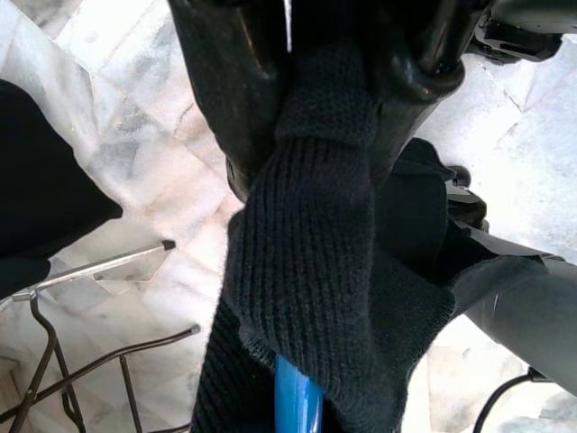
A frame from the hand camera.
**Question:** The spot at pixel (485, 375) or the spot at pixel (51, 305), which one's closer?
**Answer:** The spot at pixel (485, 375)

**Question:** Work out how far the spot at pixel (429, 402) is from the camera's viewpoint. Answer in mm.
**Answer:** 1010 mm

**Question:** Let me know the depth of the spot at pixel (152, 316). Answer in mm.
**Answer:** 1093 mm

**Question:** So how far away from us is the spot at pixel (218, 199) in this picture? Answer in mm.
**Answer:** 909 mm

**Question:** Would you say the spot at pixel (494, 321) sits under 490 mm away from the camera? (yes/no)
**Answer:** Yes

**Question:** From the spot at pixel (51, 305), how far is the spot at pixel (526, 195)? Answer in mm.
**Answer:** 1385 mm

